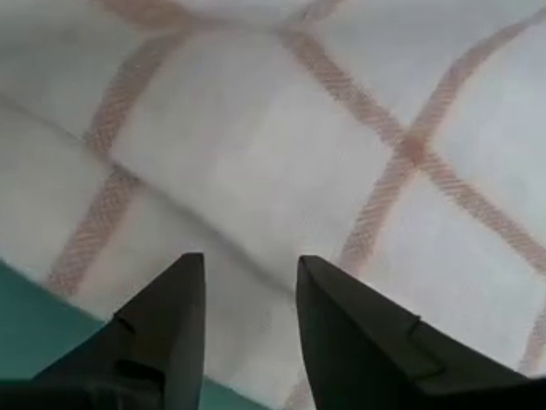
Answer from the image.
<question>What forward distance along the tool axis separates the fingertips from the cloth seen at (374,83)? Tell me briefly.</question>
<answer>Around 4.5 cm forward.</answer>
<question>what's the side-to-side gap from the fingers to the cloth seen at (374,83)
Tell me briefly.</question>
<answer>Something like 3.7 cm to the right.</answer>
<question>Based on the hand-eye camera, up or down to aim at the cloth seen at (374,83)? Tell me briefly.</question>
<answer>Should be up.</answer>
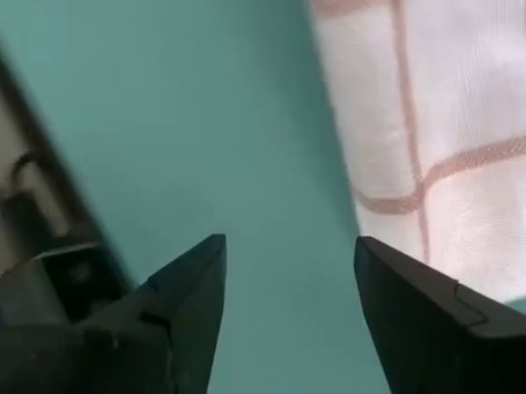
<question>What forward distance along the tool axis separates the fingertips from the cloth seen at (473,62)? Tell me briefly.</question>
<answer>Around 5.9 cm forward.</answer>
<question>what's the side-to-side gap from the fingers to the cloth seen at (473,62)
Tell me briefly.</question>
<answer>Something like 7.6 cm to the right.</answer>
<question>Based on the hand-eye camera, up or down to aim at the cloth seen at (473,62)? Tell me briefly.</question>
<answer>Should be up.</answer>
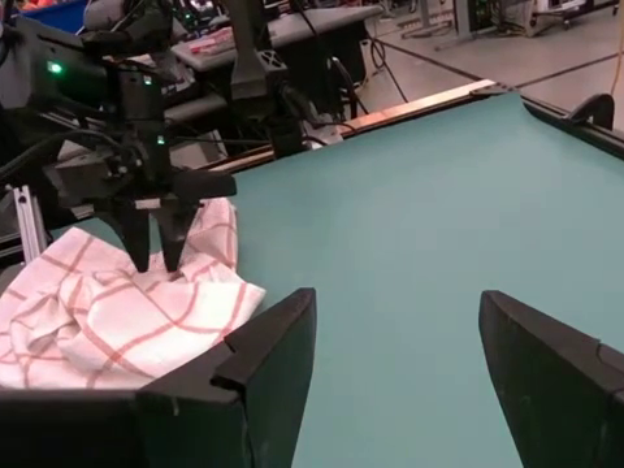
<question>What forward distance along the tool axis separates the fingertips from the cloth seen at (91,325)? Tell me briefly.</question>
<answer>Around 21.0 cm forward.</answer>
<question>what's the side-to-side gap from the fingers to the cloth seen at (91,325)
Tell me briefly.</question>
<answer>Something like 23.9 cm to the left.</answer>
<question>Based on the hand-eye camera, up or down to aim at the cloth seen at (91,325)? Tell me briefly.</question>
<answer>Should be down.</answer>
